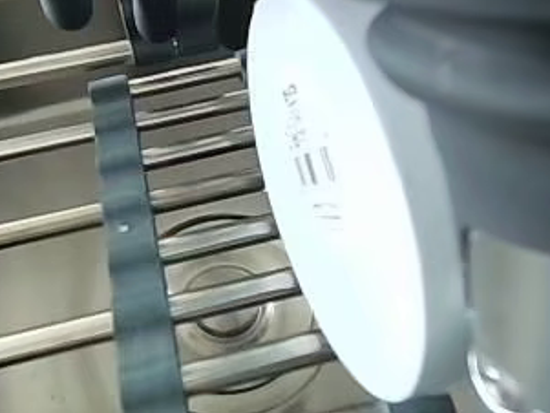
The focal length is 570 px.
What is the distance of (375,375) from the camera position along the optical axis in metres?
0.107

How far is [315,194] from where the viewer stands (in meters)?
0.109

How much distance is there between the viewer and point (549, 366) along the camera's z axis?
0.234 ft

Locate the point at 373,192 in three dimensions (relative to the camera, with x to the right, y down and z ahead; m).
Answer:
(0.014, -0.002, 0.083)

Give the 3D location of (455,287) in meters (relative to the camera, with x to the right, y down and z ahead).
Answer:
(0.023, 0.010, 0.078)

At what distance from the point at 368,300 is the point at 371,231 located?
1.5cm

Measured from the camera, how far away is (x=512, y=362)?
2.91 inches

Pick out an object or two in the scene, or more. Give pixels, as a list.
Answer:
- cup [344, 211]

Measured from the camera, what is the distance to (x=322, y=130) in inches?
3.77

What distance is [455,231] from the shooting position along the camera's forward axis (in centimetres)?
7.2

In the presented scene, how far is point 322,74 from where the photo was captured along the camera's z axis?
89mm

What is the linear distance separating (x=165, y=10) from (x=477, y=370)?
0.133 metres

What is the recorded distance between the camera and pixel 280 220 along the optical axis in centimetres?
14.6

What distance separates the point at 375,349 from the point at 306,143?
3.8cm

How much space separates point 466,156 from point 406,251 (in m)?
0.022
